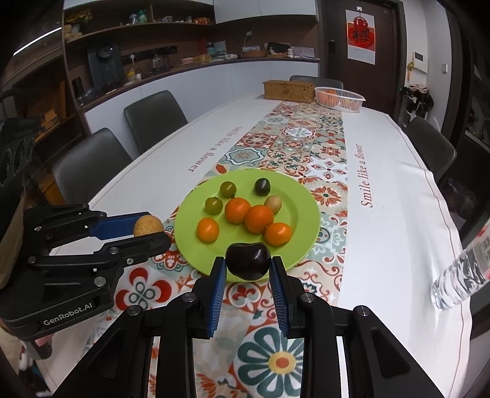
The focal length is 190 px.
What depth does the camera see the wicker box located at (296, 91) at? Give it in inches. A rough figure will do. Somewhere near 30in.
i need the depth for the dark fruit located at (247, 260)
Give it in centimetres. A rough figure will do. Its depth is about 11cm.
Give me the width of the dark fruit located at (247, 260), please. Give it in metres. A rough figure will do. My estimate is 0.03m.
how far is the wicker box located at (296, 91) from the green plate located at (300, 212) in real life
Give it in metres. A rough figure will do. Roughly 0.78m in a straight line.
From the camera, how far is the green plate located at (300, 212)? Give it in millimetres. Depth: 277mm.
